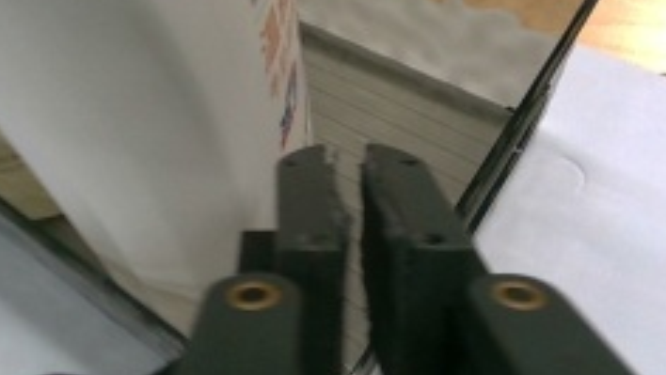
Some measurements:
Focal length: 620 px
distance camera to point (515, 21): 21.2 cm
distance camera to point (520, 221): 22.1 cm
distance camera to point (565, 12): 19.9 cm
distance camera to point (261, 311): 6.9 cm
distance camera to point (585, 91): 24.9 cm
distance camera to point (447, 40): 23.5 cm
